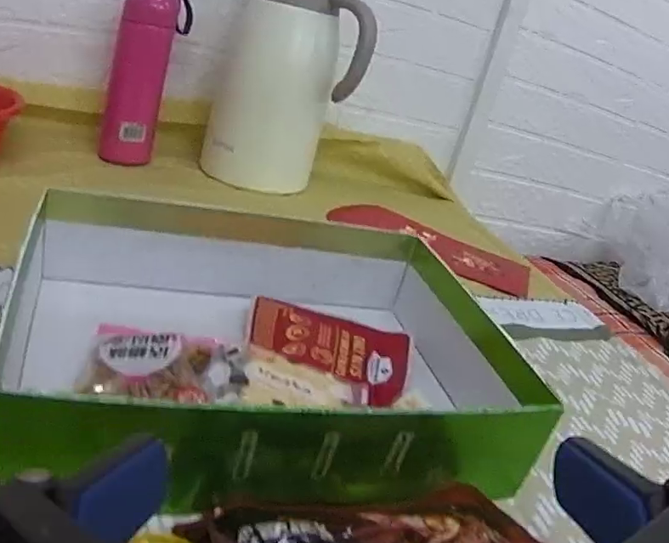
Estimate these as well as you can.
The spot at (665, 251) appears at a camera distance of ninety-nine centimetres.
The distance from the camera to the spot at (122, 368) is thirty centimetres.
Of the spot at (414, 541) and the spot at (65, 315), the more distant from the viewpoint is the spot at (65, 315).
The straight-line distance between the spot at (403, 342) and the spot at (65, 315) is twenty-three centimetres.
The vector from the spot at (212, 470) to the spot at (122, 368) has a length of eight centimetres.
